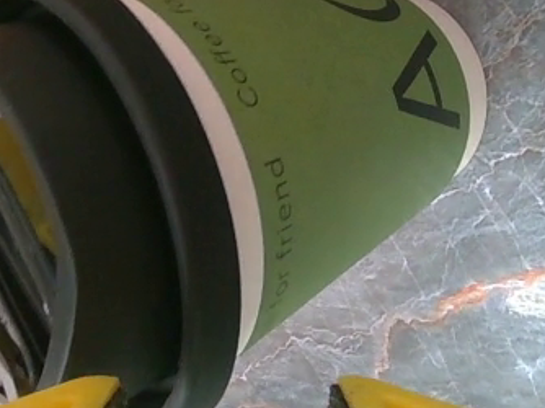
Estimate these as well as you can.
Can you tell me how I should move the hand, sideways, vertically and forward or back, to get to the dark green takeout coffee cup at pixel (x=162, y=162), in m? 0.009 m left, 0.034 m up, 0.011 m forward
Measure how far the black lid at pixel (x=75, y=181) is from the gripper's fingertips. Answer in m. About 0.039 m
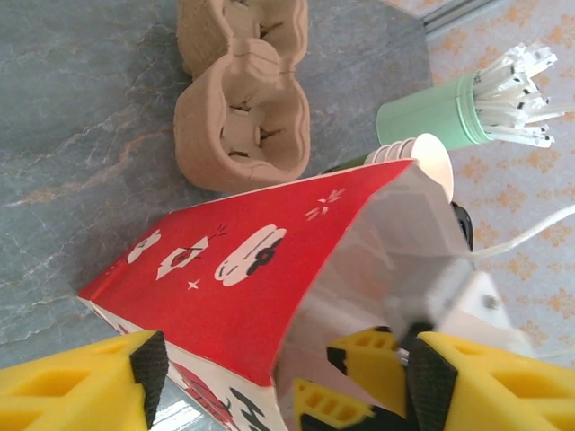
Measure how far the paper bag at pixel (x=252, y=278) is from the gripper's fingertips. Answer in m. About 0.046 m
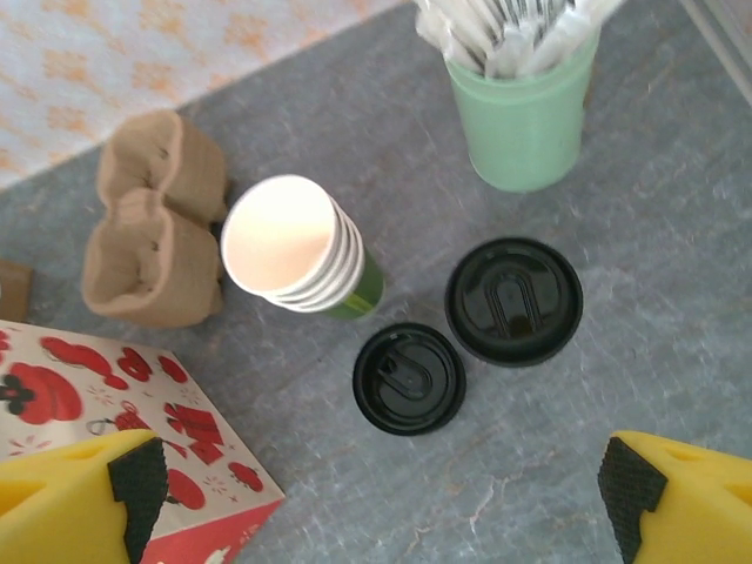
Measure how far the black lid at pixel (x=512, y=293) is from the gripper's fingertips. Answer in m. About 0.222 m
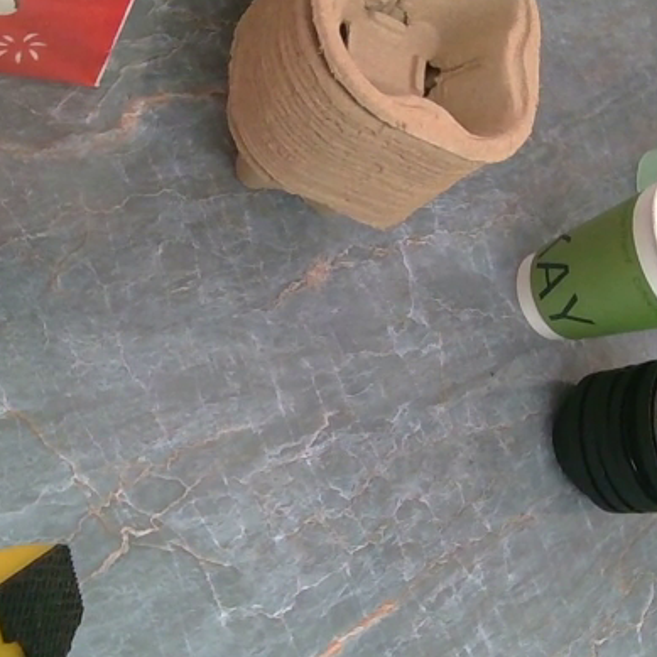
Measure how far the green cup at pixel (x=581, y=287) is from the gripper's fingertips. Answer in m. About 0.312 m
